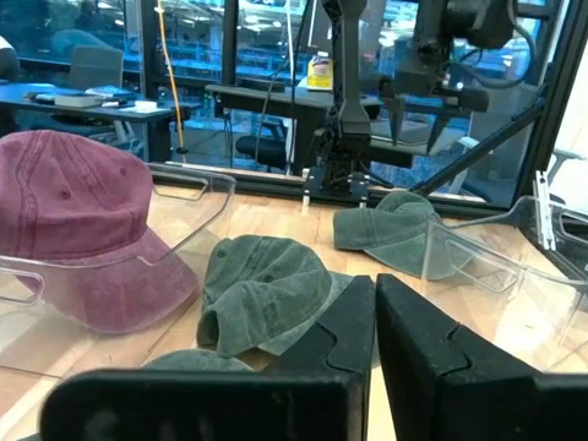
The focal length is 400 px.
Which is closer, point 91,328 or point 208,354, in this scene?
point 208,354

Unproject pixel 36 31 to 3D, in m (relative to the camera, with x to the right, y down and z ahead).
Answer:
(-1.603, -1.185, 2.646)

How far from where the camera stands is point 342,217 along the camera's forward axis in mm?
584

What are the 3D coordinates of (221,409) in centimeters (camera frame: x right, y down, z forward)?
(-0.6, 1.7, 3.6)

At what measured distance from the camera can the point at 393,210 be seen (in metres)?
0.606

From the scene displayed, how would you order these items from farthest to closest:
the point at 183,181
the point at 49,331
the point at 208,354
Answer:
the point at 183,181 > the point at 49,331 > the point at 208,354

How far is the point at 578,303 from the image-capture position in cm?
31.5

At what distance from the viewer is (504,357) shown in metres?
0.059

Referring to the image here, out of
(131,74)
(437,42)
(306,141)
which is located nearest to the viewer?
(437,42)

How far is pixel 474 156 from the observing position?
693 millimetres

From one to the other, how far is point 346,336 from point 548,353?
0.387 meters

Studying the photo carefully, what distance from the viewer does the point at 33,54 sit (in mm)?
2688

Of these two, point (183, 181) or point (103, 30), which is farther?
point (103, 30)

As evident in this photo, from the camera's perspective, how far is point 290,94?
45.66 inches

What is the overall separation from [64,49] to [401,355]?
10.479 ft

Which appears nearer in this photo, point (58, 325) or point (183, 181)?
point (58, 325)

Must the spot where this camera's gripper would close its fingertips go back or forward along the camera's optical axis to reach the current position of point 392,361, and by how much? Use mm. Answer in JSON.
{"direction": "back", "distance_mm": 26}

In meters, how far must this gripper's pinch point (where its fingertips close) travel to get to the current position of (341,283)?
0.291

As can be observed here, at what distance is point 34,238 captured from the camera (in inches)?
13.77

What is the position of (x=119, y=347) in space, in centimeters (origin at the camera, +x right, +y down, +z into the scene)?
(-14.6, 10.7, 34.9)

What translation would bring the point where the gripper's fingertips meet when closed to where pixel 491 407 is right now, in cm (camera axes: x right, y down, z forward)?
(0.0, 0.0, -6.7)

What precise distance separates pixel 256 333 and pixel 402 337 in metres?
0.251

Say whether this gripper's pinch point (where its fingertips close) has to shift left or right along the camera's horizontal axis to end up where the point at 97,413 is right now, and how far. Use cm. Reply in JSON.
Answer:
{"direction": "left", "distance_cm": 3.9}

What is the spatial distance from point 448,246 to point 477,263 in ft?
0.107

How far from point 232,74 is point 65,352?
106.6 cm

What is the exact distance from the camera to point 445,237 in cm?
38.6

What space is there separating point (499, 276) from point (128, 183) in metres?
0.368
